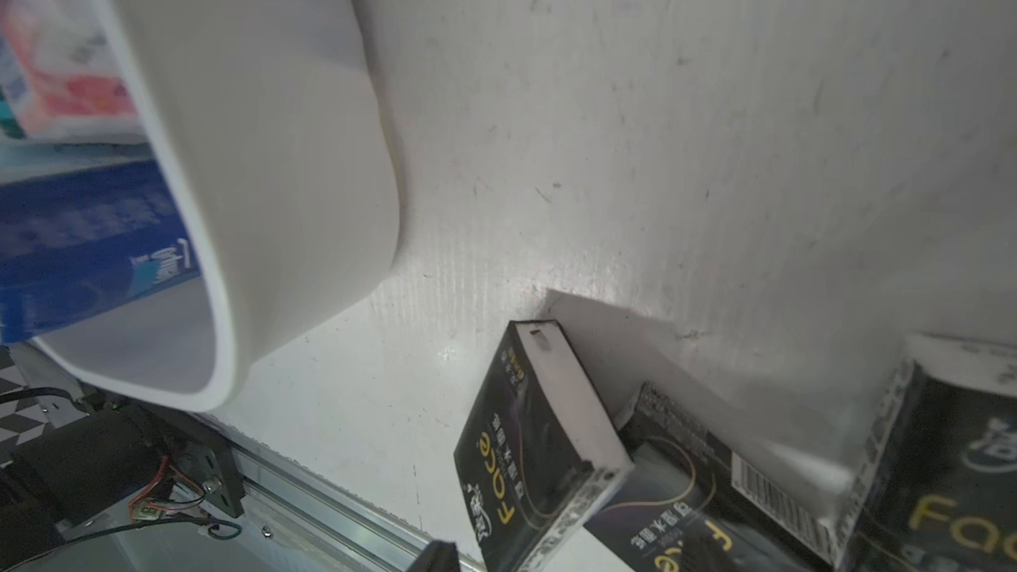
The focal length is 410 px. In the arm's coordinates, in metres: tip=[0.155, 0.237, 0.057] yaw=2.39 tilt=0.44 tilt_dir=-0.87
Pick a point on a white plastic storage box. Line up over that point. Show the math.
White plastic storage box: at (227, 19)
Where the gripper would land: (561, 529)
Error right in the picture ~ -0.067 m
Error up in the picture ~ 0.101 m
Picture right, in the arm's axes = (cos(yaw), sin(yaw)) = (cos(2.39), sin(2.39)) = (-0.731, 0.683)
Picture up, in the arm's axes = (-sin(yaw), cos(yaw)) = (-0.683, -0.731)
Move = error right * picture right + error up * picture up = -0.067 * (-0.731, 0.683) + 0.101 * (-0.683, -0.731) = (-0.020, -0.120) m
New position = tip + move = (0.155, 0.237) + (-0.020, -0.120) = (0.135, 0.117) m
Length of the move = sqrt((-0.020)**2 + (-0.120)**2) = 0.122 m
Lined up already (within 0.02 m)? 0.122 >= 0.02, so no
